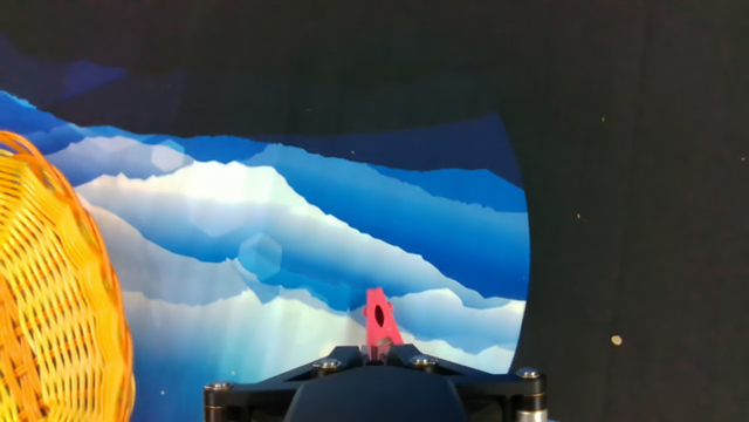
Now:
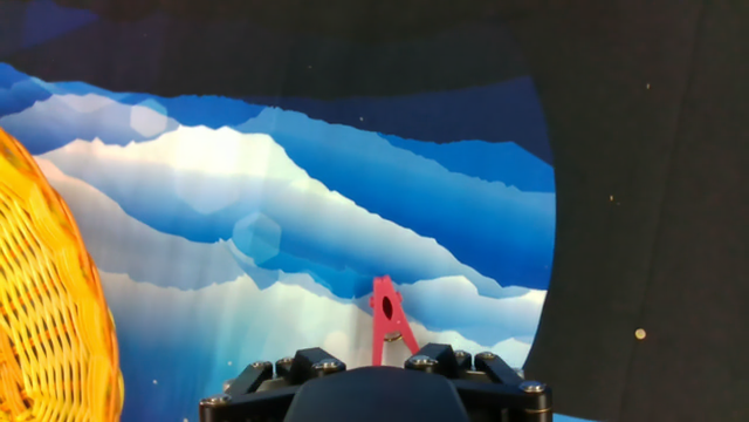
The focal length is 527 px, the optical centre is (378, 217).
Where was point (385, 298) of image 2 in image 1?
[377, 307]
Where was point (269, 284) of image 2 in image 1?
[271, 298]
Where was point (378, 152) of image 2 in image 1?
[368, 180]
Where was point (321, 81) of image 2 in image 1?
[317, 121]
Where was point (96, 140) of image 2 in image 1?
[121, 174]
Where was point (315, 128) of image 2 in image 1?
[312, 160]
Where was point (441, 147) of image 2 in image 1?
[424, 174]
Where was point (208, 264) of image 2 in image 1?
[216, 281]
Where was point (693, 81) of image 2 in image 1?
[641, 114]
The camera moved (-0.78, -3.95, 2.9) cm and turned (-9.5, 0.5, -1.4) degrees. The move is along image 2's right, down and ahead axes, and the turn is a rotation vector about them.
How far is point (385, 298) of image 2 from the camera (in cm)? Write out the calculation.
Same point in image 1: (377, 307)
Lens distortion: small
Corrected for the turn = (377, 307) rotated by (9.5, -0.5, 1.4) degrees = (371, 219)
Disparity in y = 219 - 298 = -79 px
Pixels from centre = 219 - 217 = 2 px
Depth = (focal length * move down - pixels from centre * move ahead) / disparity = (527 * (-3.95) - 2 * 2.9) / (-79) = (-2081.65 - 5.8) / (-79) = -2087.45 / (-79) = 26.4 cm
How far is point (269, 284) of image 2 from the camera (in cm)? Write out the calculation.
Same point in image 1: (271, 298)
Lens distortion: small
Corrected for the turn = (271, 298) rotated by (9.5, -0.5, 1.4) degrees = (267, 207)
Disparity in y = 207 - 284 = -77 px
Pixels from centre = 207 - 217 = -10 px
Depth = (focal length * move down - pixels from centre * move ahead) / disparity = (527 * (-3.95) - (-10) * 2.9) / (-77) = (-2081.65 - (-29)) / (-77) = -2052.65 / (-77) = 26.7 cm
